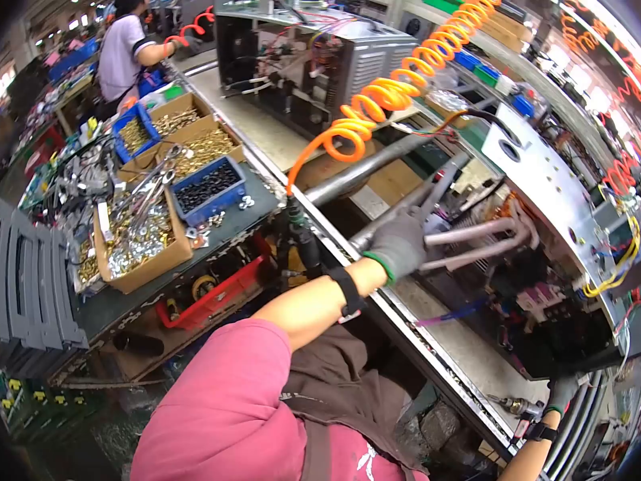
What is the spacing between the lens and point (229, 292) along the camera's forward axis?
0.74 meters

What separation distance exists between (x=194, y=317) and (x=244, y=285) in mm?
201

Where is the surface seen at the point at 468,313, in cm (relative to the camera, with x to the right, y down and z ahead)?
(30.7, 15.2, 42.8)

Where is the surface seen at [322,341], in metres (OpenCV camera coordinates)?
(0.003, 0.216, 0.497)

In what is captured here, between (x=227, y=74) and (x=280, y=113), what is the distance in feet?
0.89

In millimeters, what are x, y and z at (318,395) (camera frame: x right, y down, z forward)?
(-4, 286, 391)

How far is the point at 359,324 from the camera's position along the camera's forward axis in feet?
1.65

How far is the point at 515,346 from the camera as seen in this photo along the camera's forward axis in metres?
0.56

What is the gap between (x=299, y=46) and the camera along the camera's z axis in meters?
0.46

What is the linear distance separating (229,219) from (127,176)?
0.952ft

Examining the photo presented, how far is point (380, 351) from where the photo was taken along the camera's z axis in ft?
1.66

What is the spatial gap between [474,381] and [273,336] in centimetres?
42.8

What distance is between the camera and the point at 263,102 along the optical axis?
26.07 inches

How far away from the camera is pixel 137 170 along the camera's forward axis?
43.1cm

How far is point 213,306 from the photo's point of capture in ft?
2.37

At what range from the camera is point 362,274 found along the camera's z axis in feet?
1.06

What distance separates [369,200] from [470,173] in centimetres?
36.3
